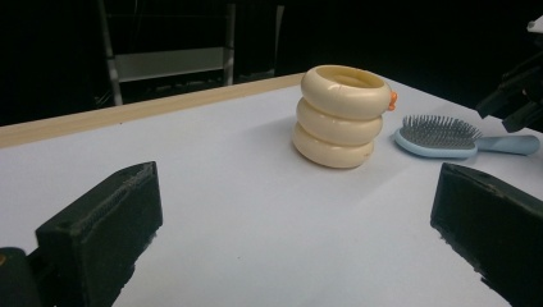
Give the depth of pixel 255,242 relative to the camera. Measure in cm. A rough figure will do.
around 23 centimetres
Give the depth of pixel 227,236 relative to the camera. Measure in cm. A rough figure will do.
around 23 centimetres
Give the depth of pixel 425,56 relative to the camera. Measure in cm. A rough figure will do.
around 103 centimetres
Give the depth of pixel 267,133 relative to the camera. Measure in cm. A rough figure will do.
around 39 centimetres
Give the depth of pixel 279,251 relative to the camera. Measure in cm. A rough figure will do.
around 23 centimetres
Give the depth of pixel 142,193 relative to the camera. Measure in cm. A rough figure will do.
around 8 centimetres
